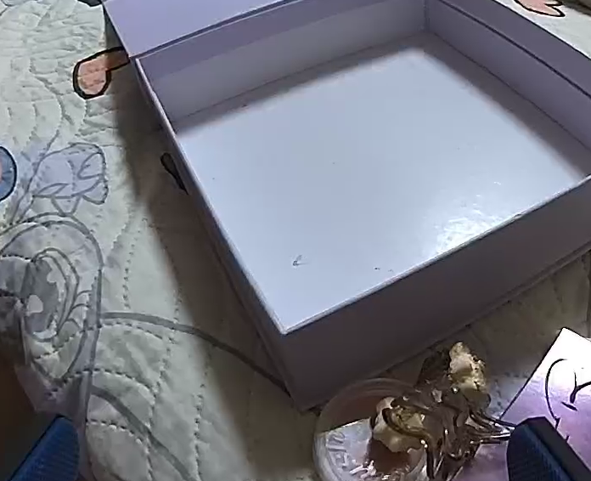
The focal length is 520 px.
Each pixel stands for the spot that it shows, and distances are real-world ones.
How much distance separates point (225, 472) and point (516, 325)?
143mm

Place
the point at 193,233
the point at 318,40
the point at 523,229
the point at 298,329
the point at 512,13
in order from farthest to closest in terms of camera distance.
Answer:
the point at 318,40
the point at 512,13
the point at 193,233
the point at 523,229
the point at 298,329

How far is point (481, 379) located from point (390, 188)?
128mm

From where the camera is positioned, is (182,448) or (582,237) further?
(582,237)

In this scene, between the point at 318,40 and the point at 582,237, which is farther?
the point at 318,40

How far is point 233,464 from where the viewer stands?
0.18 m

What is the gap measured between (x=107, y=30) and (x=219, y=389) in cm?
34.8

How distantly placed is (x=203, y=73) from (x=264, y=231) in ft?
0.42

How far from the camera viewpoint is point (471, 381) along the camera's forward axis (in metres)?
0.17

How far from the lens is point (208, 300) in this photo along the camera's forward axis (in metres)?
0.23

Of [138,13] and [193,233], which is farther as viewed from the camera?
[138,13]

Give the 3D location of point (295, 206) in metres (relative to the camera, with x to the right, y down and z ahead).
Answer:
(0.000, -0.018, 0.274)

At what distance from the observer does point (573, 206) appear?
0.646ft

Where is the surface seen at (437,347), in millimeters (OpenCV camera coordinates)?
(61, 45, 216)

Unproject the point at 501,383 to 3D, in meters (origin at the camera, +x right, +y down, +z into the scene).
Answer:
(0.088, 0.060, 0.205)

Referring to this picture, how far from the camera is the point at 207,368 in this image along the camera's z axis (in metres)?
0.21

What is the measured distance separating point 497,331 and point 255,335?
4.27 inches

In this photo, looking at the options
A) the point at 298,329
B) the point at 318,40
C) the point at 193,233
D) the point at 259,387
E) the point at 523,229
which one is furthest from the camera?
the point at 318,40

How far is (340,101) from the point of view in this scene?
0.33 m

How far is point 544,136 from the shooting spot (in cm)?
28.7

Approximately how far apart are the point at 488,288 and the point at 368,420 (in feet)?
0.24

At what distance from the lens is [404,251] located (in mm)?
247

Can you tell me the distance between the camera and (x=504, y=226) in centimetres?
17.9
